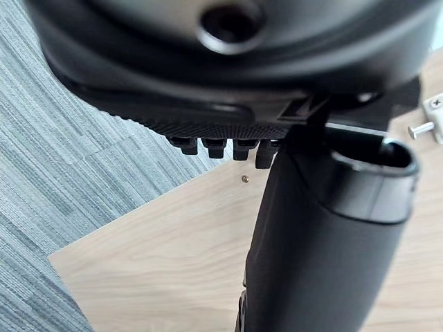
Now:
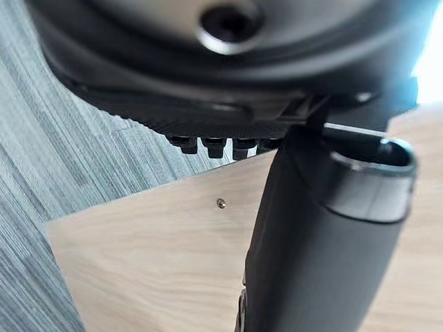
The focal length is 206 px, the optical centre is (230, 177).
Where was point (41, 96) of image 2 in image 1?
[6, 135]
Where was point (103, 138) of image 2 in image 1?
[78, 165]
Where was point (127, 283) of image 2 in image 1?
[157, 276]
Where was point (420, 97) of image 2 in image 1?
hidden
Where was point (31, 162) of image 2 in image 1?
[12, 202]
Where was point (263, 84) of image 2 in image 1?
on the gripper
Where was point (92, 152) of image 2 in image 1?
[71, 181]
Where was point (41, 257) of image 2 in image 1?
[45, 294]
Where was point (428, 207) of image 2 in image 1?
hidden
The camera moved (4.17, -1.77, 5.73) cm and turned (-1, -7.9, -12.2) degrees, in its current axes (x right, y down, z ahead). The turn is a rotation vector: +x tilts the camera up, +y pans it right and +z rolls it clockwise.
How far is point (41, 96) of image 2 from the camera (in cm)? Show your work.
Same point in image 1: (6, 135)
Lens distortion: small
Without the rotation = (6, 135) rotated by (1, 7.9, 12.2) degrees = (71, 98)
Disparity in x = 71 - 41 = 30 px
Pixels from centre = 71 - 230 = -159 px
Depth = (focal length · move right - pixels from centre · move ahead) / disparity = (206 · 4.17 - (-159) · 5.73) / 30 = (859.02 - (-911.07)) / 30 = 1770.09 / 30 = 59.0 cm
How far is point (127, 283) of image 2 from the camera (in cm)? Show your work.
Same point in image 1: (157, 276)
Lens distortion: small
Without the rotation = (157, 276) rotated by (1, 7.9, 12.2) degrees = (170, 254)
Disparity in x = 170 - 127 = 43 px
Pixels from centre = 170 - 230 = -60 px
Depth = (focal length · move right - pixels from centre · move ahead) / disparity = (206 · 4.17 - (-60) · 5.73) / 43 = (859.02 - (-343.8)) / 43 = 1202.82 / 43 = 28.0 cm
